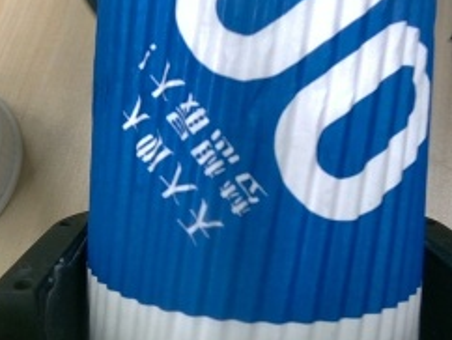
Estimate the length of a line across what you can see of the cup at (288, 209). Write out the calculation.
Physical size ≈ 4.8 cm
Edges: (89, 204), (422, 213)
Size in pixels = √((422 - 89)² + (213 - 204)²) = 333 px
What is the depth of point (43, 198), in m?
0.158
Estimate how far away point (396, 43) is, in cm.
4.9
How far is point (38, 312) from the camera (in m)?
0.062
